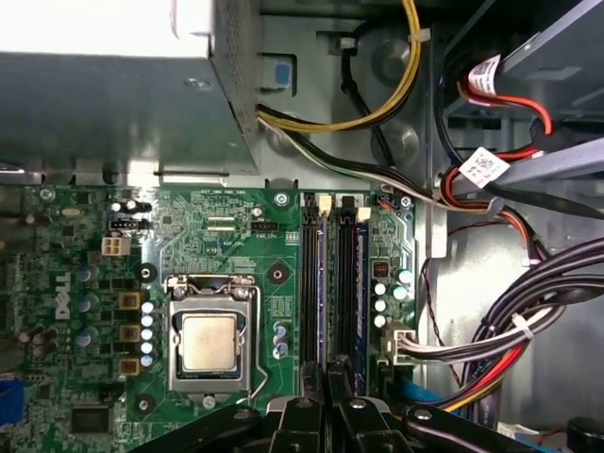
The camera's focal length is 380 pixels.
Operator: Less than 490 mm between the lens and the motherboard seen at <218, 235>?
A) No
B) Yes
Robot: B) Yes
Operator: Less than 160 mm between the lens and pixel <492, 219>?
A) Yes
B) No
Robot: B) No
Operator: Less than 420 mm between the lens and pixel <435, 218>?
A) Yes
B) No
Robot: A) Yes
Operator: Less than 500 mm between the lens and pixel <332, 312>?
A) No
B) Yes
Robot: B) Yes
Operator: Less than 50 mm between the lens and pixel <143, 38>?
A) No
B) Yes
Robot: A) No
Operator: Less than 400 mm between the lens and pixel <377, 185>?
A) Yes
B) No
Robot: A) Yes
